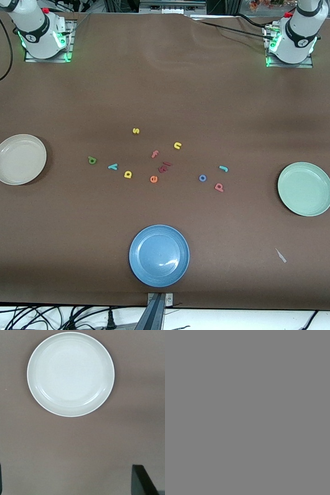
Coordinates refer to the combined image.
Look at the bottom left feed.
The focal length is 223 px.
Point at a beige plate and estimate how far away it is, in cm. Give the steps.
Position in the image: (71, 374)
Edges: (27, 374), (114, 374)
Size in pixels = 114 - 27 = 87 px
Actual size ≈ 19.8 cm
Distance = focal length * actual size / size in pixels = 223 * 19.8 / 87 = 50.8 cm
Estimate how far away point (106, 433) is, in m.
0.575
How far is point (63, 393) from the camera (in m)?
0.535
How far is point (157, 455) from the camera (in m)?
0.598
